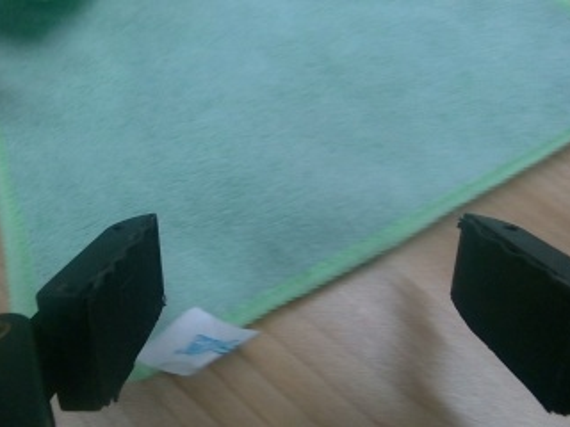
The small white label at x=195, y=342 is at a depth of 11.9 centimetres.
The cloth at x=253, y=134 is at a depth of 15.7 centimetres.
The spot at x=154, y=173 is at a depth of 15.1 centimetres.
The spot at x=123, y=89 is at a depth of 17.2 centimetres.
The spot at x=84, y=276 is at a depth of 6.5 centimetres.
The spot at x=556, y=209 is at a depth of 13.6 centimetres.
